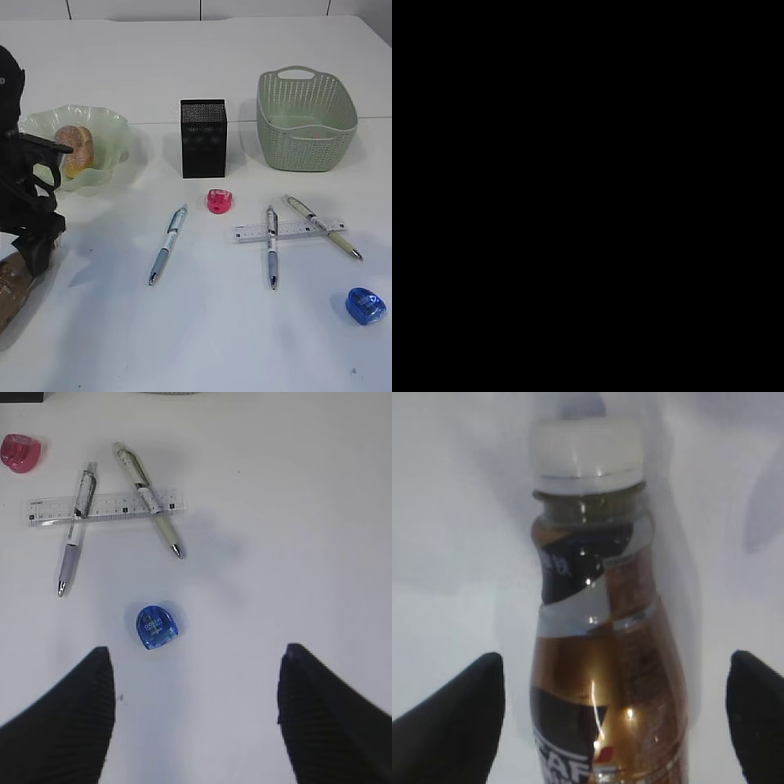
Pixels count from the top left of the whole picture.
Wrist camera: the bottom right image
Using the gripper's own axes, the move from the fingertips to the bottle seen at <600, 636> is 0.4 cm left, 1.4 cm up and 0.2 cm forward.
